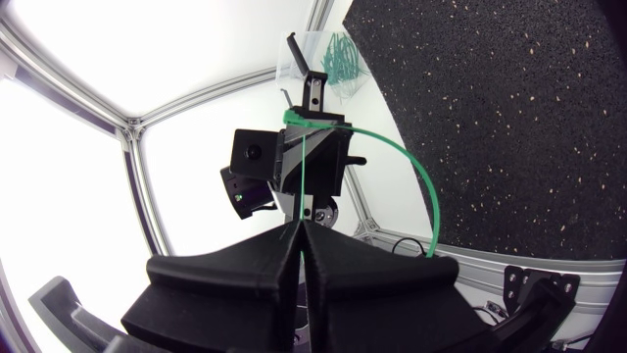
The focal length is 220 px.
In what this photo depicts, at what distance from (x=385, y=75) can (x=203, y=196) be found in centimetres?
69.5

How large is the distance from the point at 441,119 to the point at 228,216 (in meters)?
0.71

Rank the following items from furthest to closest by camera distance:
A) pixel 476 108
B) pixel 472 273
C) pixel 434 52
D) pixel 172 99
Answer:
pixel 172 99
pixel 472 273
pixel 434 52
pixel 476 108

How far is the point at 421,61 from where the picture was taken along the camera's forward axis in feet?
1.05

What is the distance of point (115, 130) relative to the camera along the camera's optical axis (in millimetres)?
592

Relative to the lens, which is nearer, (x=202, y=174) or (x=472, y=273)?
(x=472, y=273)

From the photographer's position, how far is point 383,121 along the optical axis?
525 millimetres

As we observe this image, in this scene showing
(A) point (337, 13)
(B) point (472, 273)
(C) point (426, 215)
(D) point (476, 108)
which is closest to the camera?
(D) point (476, 108)

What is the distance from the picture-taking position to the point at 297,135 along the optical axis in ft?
0.52

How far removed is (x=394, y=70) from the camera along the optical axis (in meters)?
0.40

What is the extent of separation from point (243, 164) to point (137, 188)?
0.73 m

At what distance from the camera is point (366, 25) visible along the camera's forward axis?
0.41 m

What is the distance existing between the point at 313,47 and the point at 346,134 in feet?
1.51

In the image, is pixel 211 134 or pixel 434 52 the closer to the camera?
pixel 434 52

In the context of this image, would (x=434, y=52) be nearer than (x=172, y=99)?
Yes

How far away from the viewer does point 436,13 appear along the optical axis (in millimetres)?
237

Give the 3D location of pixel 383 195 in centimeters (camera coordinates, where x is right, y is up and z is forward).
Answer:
(24.5, -9.3, 65.6)

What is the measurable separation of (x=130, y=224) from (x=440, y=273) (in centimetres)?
83.7

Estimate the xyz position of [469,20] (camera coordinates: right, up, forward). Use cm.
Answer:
(22.7, 19.9, 19.1)

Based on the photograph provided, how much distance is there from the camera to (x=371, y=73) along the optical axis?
1.541ft

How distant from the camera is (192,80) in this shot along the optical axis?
682 millimetres

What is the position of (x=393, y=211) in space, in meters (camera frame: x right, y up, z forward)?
(0.268, -0.138, 0.625)

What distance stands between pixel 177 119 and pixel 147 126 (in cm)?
13.7
